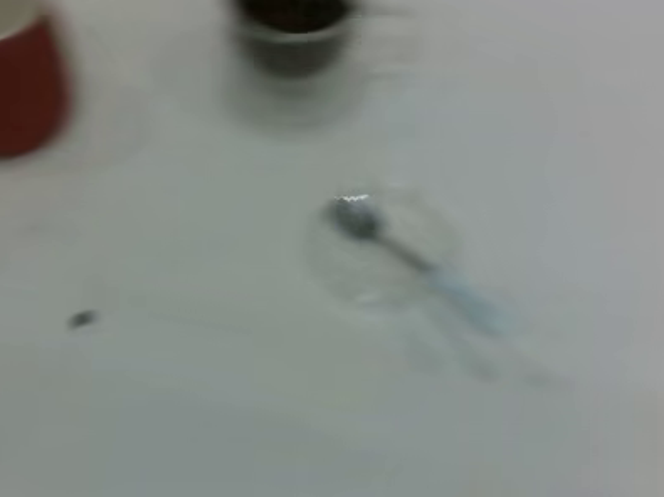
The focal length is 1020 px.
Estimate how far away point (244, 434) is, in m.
0.529
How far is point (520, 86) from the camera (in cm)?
65.2
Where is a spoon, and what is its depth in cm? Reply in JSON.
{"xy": [357, 214], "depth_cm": 60.1}
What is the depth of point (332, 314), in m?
0.566
